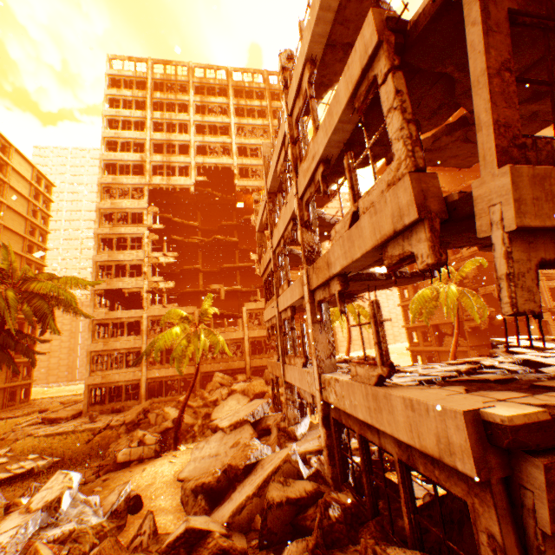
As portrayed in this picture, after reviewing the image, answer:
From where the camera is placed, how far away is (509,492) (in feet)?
10.0

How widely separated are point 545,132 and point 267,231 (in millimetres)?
34932

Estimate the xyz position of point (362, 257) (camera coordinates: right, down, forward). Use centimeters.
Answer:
(160, -37, 519)

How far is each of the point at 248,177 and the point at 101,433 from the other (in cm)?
3168

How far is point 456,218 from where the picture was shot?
3.64 metres

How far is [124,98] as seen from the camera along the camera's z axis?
33.9m

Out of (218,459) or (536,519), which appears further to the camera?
(218,459)

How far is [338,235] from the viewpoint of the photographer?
6.26m

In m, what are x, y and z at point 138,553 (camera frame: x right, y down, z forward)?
(-3.24, 6.43, 6.46)

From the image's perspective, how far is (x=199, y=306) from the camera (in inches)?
1725

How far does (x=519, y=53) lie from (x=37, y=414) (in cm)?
4054

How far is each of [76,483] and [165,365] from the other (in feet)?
64.1

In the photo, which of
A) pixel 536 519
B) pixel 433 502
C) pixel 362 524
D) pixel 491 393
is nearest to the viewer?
pixel 536 519

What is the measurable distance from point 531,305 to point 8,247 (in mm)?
23128

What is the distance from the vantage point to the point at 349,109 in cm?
556

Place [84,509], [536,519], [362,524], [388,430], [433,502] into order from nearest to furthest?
1. [536,519]
2. [388,430]
3. [433,502]
4. [362,524]
5. [84,509]

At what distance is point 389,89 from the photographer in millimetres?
4219

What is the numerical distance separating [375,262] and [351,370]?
257cm

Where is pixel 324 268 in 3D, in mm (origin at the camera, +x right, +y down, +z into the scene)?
(1184, -228, 6953)

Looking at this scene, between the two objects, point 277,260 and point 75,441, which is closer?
point 277,260

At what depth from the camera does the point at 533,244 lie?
302 centimetres

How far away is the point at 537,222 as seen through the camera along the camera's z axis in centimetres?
293
